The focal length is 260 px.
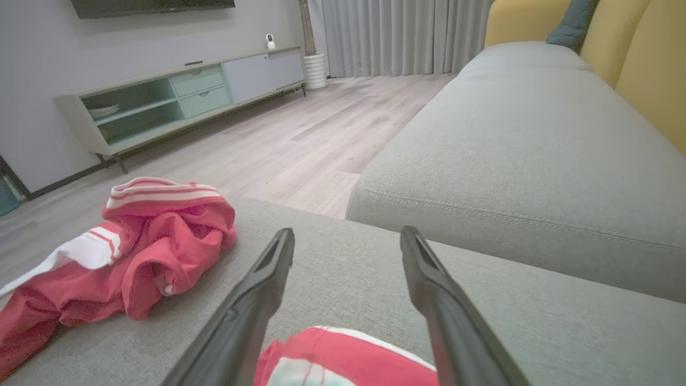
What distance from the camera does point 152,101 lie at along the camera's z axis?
178.7 centimetres

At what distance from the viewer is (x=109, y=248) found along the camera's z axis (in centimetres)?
24.7

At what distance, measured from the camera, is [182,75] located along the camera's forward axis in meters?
1.815

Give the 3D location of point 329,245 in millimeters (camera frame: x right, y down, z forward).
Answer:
(-16, 36, 300)

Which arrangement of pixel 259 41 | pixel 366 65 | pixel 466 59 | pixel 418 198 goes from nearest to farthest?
1. pixel 418 198
2. pixel 259 41
3. pixel 466 59
4. pixel 366 65

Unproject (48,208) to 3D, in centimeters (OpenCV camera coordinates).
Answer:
(-165.5, -3.5, 140.5)

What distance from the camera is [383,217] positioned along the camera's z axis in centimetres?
45.5

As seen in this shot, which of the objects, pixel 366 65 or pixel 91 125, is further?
pixel 366 65

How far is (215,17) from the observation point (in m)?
2.239

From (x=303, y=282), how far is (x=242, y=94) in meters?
2.448

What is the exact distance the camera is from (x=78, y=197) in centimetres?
146.4

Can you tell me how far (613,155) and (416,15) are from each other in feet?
11.015

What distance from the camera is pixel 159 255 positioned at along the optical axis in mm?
212

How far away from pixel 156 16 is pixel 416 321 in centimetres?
267.9

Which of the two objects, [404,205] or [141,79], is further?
[141,79]

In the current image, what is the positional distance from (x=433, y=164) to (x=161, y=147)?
2274mm

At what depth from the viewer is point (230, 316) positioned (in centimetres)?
7.0

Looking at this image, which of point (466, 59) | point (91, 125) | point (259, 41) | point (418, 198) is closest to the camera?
point (418, 198)

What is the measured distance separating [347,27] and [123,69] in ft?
8.650

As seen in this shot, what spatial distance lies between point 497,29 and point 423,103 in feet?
2.554

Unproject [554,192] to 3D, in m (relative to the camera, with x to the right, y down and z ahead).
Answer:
(0.294, -0.030, 0.361)

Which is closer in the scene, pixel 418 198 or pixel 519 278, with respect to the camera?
pixel 519 278

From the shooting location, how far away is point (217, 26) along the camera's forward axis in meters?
2.270
